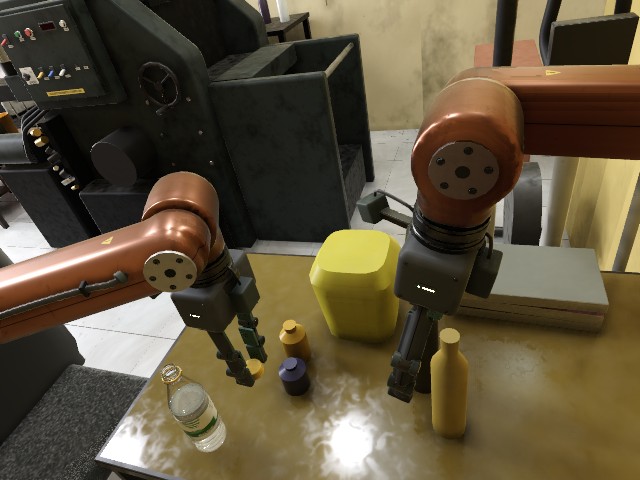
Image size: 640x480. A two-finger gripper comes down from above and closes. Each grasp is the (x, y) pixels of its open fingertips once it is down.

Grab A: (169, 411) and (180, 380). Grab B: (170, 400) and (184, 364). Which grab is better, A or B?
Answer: B

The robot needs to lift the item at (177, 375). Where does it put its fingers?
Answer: [[161, 392], [190, 372]]

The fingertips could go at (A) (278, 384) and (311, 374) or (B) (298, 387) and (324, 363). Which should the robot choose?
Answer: A

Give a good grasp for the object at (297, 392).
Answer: [[276, 381], [311, 367]]

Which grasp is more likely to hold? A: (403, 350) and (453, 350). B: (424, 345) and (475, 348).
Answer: B

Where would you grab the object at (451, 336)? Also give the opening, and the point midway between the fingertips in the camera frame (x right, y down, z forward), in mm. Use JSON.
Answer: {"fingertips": [[428, 344], [470, 358]], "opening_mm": 62, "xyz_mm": [189, 163, 613]}

